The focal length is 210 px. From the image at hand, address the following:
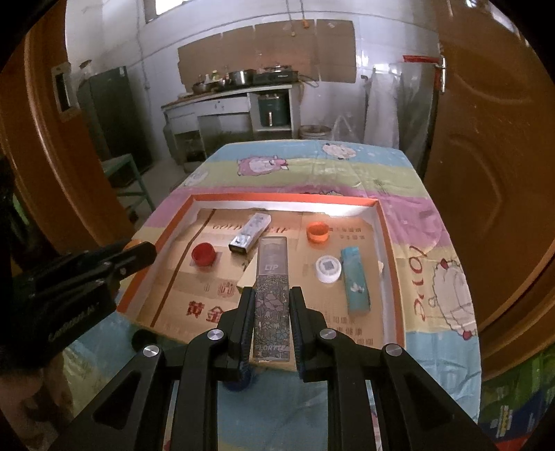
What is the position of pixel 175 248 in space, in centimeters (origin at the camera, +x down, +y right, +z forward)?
(1.5, -14.2, 28.8)

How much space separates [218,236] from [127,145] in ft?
8.855

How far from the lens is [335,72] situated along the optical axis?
143.6 cm

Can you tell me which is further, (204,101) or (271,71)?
(204,101)

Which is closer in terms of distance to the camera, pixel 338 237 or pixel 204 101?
pixel 338 237

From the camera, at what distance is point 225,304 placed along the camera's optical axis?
0.732 feet

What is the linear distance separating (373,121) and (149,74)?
8.310 feet

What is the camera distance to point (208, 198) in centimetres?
33.9

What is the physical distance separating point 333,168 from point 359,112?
1.692m

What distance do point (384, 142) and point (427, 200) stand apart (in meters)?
1.056

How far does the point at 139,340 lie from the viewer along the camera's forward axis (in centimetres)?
18.6

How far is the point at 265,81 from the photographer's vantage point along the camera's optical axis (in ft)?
4.111

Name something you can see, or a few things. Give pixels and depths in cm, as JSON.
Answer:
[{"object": "lip box", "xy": [271, 298], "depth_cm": 11.7}]

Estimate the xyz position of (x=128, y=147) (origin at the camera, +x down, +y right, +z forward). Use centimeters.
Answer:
(-111.4, -180.6, 204.6)

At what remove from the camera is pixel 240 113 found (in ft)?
5.565

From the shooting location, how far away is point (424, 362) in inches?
5.72

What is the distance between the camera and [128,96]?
5.732ft

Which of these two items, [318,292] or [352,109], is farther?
[352,109]
